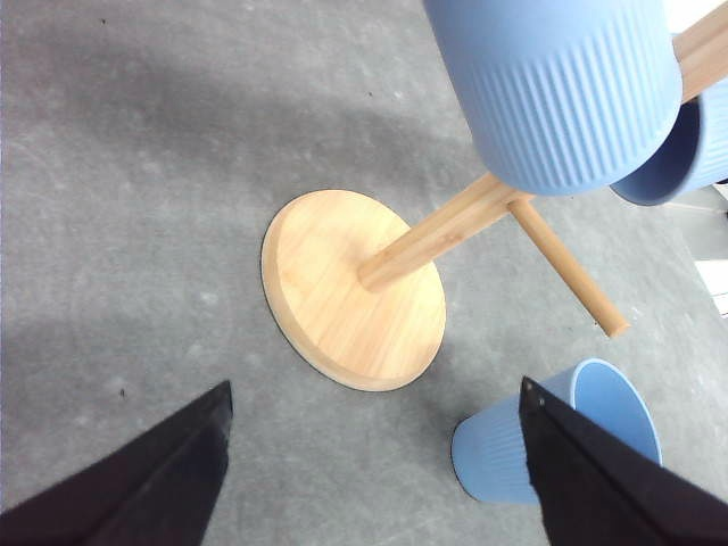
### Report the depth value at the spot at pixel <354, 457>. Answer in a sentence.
Measured from the camera, the spot at pixel <354, 457> is 31.4 cm away.

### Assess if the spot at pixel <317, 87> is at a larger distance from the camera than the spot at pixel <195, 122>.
Yes.

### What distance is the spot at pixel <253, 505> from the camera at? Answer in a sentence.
From where the picture was taken, the spot at pixel <253, 505> is about 26.7 cm away.

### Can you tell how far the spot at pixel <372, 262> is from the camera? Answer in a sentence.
The estimated depth of the spot at pixel <372, 262> from the camera is 35.2 cm.

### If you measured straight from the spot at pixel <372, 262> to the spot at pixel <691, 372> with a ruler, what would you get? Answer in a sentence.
The real-world distance between the spot at pixel <372, 262> and the spot at pixel <691, 372> is approximately 50.6 cm.

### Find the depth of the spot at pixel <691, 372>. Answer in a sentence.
Relative to the camera, the spot at pixel <691, 372> sits at a depth of 64.4 cm.

